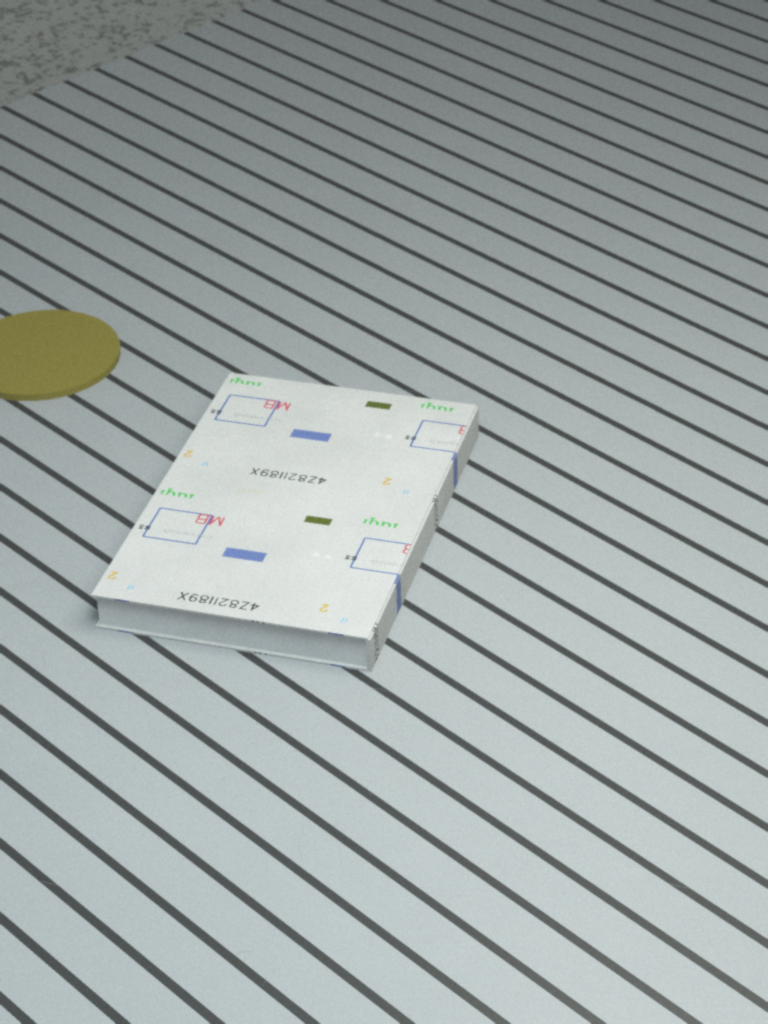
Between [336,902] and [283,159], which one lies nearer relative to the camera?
[336,902]

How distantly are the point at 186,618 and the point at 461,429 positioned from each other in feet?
0.61

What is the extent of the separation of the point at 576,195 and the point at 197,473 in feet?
1.20

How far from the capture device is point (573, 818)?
3.259 ft

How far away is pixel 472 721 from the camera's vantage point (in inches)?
41.13

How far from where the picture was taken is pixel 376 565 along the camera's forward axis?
110.6 centimetres

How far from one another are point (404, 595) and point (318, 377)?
0.20 meters

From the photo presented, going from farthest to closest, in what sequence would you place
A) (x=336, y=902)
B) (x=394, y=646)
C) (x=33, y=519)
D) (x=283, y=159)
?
(x=283, y=159) > (x=33, y=519) > (x=394, y=646) > (x=336, y=902)

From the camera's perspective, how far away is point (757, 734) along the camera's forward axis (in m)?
1.03

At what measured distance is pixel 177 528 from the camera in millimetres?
1134

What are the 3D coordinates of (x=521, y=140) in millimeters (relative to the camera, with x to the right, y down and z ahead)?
(84, -227, 1485)

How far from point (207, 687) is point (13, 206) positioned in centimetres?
47.1

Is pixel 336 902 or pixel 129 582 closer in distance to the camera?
pixel 336 902

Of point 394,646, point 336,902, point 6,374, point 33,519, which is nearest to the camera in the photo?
point 336,902

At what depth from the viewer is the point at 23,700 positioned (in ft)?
3.50

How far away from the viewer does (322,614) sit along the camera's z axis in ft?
3.54

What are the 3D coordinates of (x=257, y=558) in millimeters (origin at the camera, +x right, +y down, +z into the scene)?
(-58, 21, 1113)

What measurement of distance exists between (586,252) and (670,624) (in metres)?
0.34

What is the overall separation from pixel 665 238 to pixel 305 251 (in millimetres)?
205

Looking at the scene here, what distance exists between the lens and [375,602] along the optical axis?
1084 mm

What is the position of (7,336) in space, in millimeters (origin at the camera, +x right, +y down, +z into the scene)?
(-203, -95, 1308)

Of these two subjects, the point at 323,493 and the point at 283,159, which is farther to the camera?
the point at 283,159

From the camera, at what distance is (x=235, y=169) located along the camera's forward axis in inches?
57.70
